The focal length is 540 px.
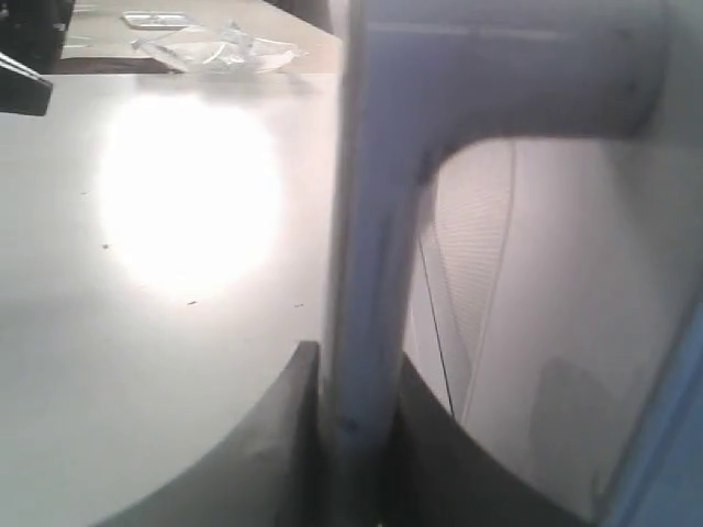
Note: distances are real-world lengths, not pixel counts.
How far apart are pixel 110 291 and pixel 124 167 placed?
26.8cm

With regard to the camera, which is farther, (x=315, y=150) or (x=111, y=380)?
(x=315, y=150)

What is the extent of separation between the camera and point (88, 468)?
270 mm

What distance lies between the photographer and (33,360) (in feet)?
1.103

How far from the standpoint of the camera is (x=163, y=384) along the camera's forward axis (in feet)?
1.051

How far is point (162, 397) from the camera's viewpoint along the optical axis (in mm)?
311

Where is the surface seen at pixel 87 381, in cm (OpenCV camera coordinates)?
(-15.5, 8.3, 32.2)

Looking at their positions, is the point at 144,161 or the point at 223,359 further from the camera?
the point at 144,161

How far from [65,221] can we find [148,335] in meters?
0.209

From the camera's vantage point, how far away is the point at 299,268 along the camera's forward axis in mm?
442

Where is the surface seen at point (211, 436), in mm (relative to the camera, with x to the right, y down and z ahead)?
(-73, 104, 288)

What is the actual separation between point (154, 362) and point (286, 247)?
0.165m

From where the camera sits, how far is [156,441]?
285 mm

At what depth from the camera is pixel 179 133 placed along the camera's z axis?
2.452 ft

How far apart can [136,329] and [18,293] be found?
107mm

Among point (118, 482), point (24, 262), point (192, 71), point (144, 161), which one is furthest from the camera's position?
point (192, 71)

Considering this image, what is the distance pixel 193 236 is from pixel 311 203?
0.418ft

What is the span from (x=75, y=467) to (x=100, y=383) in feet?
0.190

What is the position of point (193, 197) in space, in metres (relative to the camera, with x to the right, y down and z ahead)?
(-0.162, -0.044, 0.561)

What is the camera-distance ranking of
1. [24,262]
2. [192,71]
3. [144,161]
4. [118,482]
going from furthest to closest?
[192,71], [144,161], [24,262], [118,482]

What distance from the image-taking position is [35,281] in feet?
1.355

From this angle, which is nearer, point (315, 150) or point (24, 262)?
point (24, 262)

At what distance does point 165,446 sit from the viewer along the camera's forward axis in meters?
0.282
